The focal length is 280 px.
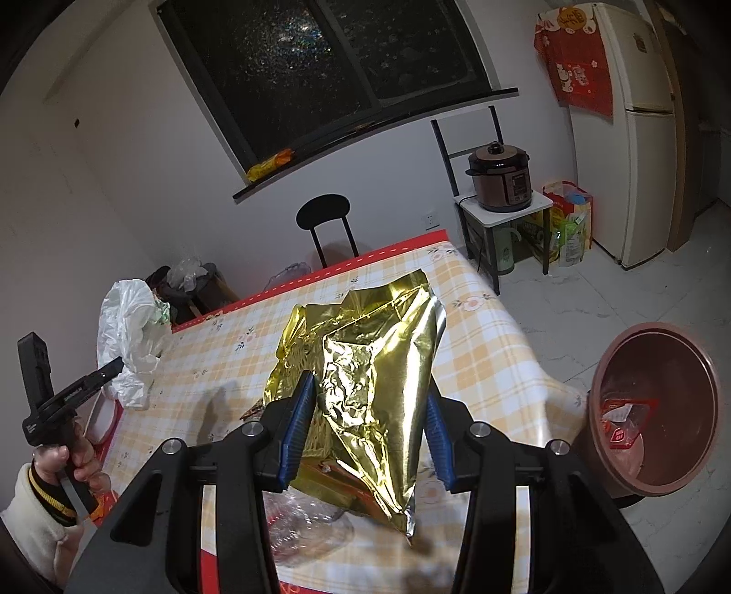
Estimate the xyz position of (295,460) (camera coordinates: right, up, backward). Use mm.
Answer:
(-21, -48, -76)

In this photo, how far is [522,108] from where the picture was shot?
1.063m

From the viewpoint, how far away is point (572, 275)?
1205mm

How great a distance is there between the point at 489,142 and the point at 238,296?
1707mm

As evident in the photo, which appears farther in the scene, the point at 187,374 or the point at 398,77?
the point at 398,77

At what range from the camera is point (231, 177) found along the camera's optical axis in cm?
121.2

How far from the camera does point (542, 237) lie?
1245 mm

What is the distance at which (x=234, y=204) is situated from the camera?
1.299m

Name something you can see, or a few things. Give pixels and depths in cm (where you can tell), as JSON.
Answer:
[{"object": "red wrapper", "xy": [624, 421]}, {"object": "table", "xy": [484, 347], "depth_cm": 33.0}, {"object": "gold foil bag", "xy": [366, 375], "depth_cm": 11.0}, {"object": "window", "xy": [320, 60]}, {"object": "brown bin", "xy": [658, 407]}]

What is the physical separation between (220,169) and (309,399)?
4.834 ft

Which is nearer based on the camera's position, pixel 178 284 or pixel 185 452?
pixel 185 452

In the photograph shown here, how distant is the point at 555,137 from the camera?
1144mm

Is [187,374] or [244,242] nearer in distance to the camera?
[187,374]

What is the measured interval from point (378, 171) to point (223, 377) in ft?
3.836

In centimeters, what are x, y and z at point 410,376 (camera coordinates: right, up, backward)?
(1.8, -2.7, -10.4)

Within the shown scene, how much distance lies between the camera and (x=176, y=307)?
124.0cm

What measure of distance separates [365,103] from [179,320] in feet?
4.756

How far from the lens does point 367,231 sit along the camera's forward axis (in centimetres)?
149.1
